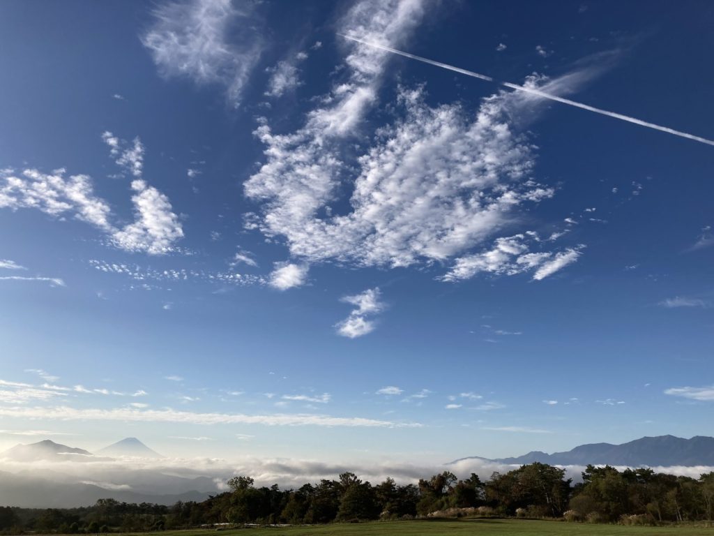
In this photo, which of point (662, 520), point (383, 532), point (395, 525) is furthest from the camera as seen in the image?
point (662, 520)

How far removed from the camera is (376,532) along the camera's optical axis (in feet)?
128

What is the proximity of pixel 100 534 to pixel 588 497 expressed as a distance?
245ft

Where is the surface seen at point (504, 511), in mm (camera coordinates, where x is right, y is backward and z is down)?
(25180, -79438, 41491)

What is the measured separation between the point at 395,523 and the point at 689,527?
3009 centimetres

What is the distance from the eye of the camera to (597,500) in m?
79.4

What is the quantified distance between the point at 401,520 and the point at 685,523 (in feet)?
115

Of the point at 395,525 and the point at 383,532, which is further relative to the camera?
the point at 395,525

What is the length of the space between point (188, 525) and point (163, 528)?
420 cm

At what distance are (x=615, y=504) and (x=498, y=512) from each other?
65.3 feet

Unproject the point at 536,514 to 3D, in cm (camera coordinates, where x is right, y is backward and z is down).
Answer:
(3017, -7819, 4131)

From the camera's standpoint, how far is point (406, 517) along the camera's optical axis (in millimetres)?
68688

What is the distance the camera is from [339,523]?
58844 millimetres

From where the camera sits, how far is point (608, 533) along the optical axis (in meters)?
37.3

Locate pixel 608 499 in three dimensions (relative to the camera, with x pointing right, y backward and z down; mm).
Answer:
(42548, -78750, 39125)

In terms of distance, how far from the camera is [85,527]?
247 feet

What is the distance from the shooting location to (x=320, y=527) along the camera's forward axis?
48031mm

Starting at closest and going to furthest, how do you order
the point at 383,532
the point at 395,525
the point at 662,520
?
the point at 383,532, the point at 395,525, the point at 662,520

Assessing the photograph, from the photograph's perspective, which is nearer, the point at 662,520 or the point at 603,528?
the point at 603,528

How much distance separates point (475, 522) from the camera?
5459 centimetres

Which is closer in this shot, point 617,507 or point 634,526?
point 634,526

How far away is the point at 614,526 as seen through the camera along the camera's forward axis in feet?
166

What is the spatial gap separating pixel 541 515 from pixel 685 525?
2958cm
